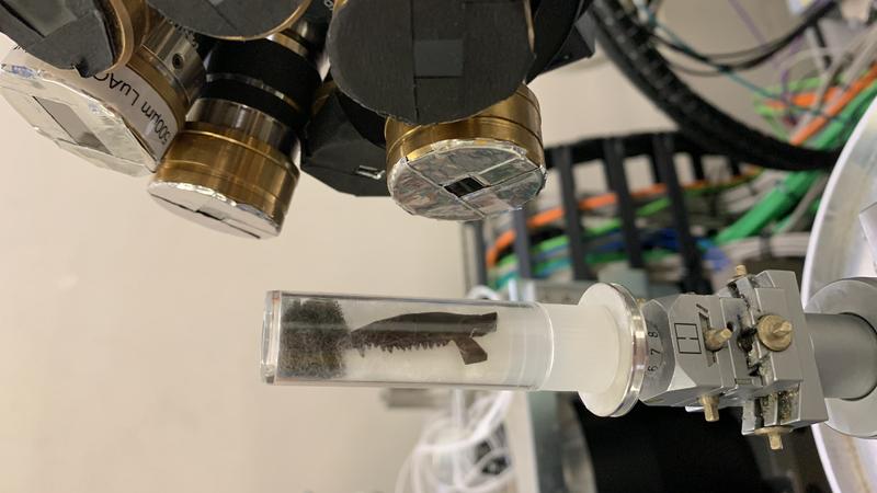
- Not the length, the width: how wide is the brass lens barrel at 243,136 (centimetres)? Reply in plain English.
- 3.8cm, roughly.
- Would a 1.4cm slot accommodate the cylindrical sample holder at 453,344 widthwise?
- No
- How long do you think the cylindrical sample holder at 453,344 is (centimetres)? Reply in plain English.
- Probably 11.1cm.
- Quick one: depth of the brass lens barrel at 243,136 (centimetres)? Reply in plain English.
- About 30.2cm.
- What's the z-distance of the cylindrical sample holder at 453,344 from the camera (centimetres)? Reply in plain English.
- Around 27.7cm.
